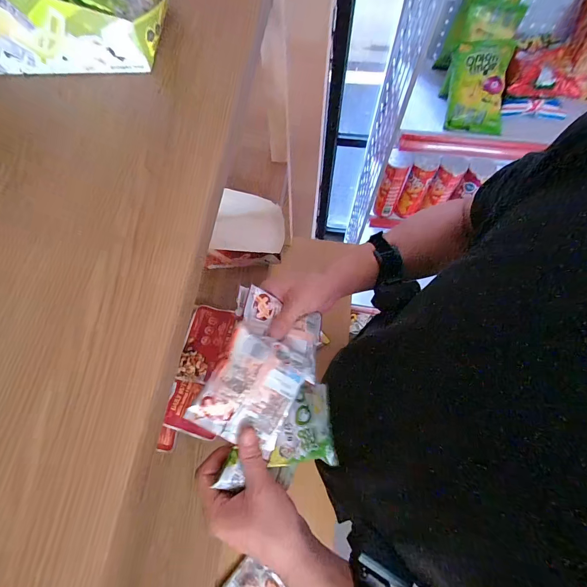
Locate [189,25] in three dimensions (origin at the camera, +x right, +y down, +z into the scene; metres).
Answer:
(-0.175, -0.451, 0.554)

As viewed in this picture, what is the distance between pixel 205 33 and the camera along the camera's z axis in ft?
1.855

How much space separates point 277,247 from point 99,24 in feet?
1.529

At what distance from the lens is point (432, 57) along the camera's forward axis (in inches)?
33.41

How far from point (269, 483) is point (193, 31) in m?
0.698

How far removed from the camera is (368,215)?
3.433ft

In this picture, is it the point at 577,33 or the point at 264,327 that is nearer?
the point at 264,327

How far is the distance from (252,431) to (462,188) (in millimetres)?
863

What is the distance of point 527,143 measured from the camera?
0.761m

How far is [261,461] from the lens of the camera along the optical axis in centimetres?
34.1

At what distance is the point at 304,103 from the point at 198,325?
1.023 metres

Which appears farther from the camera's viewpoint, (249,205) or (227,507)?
(249,205)

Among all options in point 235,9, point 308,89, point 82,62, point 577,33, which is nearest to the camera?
point 82,62

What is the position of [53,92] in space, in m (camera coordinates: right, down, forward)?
(-0.218, -0.183, 0.300)

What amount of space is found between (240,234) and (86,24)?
42.7cm

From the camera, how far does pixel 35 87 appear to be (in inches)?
12.00

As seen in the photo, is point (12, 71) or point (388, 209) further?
point (388, 209)

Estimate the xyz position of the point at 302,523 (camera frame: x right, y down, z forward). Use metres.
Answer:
(0.010, 0.238, 0.340)

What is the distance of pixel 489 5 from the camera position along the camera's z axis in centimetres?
69.6

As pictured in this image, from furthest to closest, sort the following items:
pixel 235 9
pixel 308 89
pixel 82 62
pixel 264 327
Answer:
pixel 308 89 > pixel 235 9 > pixel 264 327 > pixel 82 62

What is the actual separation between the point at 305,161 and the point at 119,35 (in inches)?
48.36

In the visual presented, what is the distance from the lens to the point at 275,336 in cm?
40.9

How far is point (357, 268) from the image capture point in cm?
46.4
